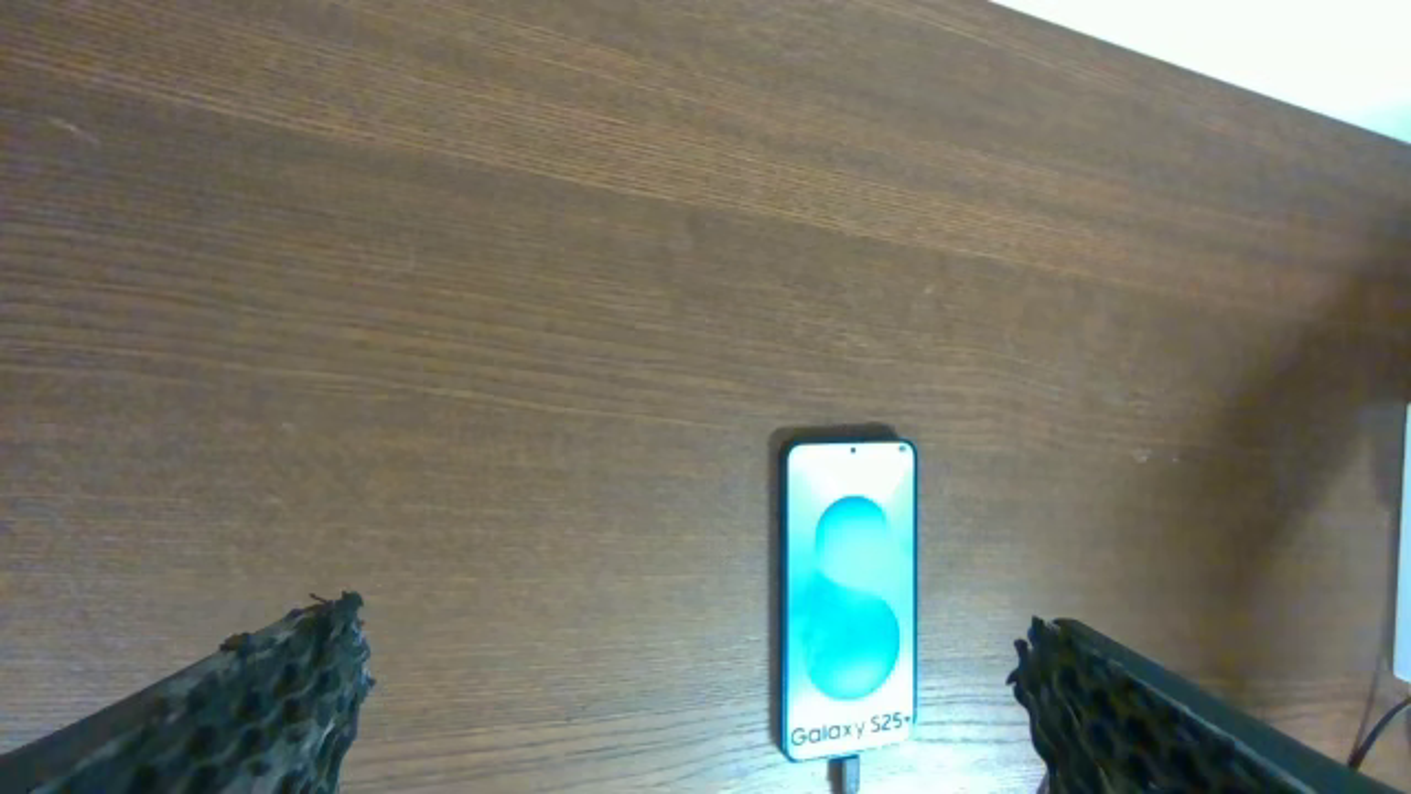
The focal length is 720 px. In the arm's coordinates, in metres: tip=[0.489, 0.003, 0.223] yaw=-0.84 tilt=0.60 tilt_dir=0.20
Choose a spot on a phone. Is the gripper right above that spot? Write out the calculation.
Phone: pixel (845, 477)
Where the gripper would land: (529, 500)
Error right in the picture ≈ 0.152 m
Error up in the picture ≈ 0.010 m
Picture right, in the arm's axes = (cos(yaw), sin(yaw)) = (cos(-0.84), sin(-0.84)) = (0.667, -0.745)
Picture up, in the arm's axes = (-sin(yaw), cos(yaw)) = (0.745, 0.667)
Move = error right × picture right + error up × picture up = 0.152 × (0.667, -0.745) + 0.010 × (0.745, 0.667) = (0.109, -0.107) m
Goal = tip + move = (0.489, 0.003) + (0.109, -0.107) = (0.598, -0.104) m
Length of the move = √(0.109² + (-0.107)²) = 0.153 m
Lined up (within 0.02 m)? 0.153 ≥ 0.02, so no
